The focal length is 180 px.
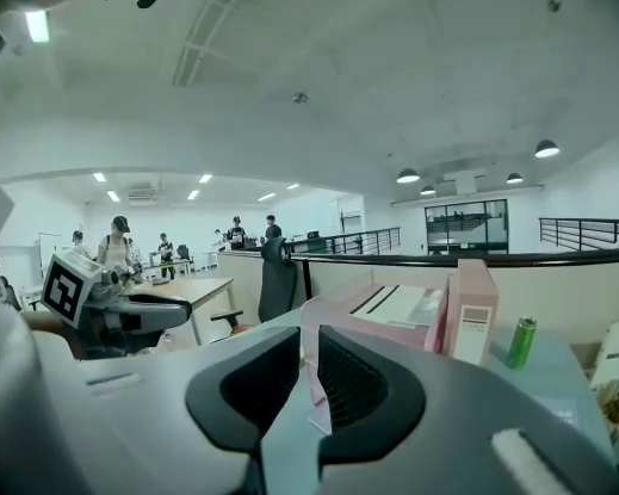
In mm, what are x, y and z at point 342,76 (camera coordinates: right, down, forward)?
(522, -2687, 2119)

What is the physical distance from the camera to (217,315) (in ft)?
3.943

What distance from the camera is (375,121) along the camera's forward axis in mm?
3192

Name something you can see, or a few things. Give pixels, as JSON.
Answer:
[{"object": "green can", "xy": [519, 342]}]

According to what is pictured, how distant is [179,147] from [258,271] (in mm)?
2039

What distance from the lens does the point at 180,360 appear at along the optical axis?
0.058m

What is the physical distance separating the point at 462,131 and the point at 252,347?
554.1 cm

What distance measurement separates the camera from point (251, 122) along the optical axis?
2470mm

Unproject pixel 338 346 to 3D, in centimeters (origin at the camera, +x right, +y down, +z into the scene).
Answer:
(1.5, 5.4, 9.0)

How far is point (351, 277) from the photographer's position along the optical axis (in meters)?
0.932

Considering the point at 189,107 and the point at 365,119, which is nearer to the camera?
the point at 189,107

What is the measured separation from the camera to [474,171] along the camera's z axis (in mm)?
4172

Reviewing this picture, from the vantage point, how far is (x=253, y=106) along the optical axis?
2423 mm

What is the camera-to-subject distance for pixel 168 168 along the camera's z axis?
6.185ft

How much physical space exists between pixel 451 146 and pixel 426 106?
1.968 metres

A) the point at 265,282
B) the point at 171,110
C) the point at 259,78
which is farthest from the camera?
the point at 259,78

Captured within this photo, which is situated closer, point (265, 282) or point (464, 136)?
point (265, 282)

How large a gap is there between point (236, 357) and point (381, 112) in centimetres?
425.1
